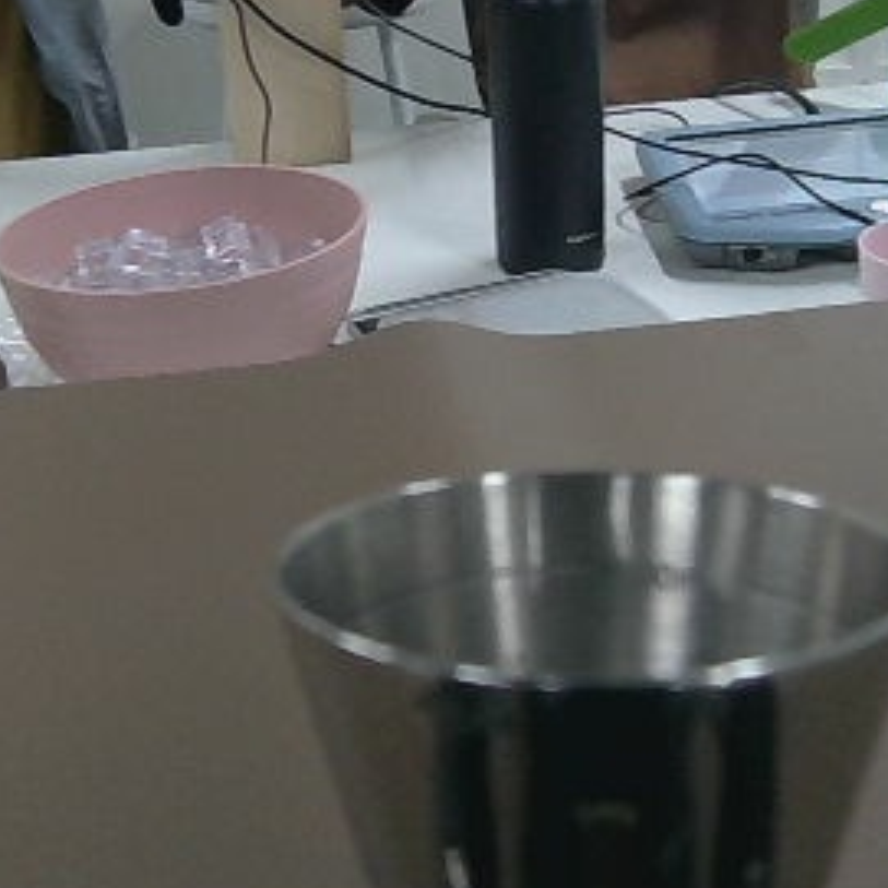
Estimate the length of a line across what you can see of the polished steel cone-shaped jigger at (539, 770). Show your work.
Physical size ≈ 6.6 cm
Edge pixels: (332, 770), (863, 770)
Apparent size = 863 − 332 = 531 px
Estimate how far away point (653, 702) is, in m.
0.166
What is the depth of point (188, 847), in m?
0.364
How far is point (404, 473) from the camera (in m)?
0.525
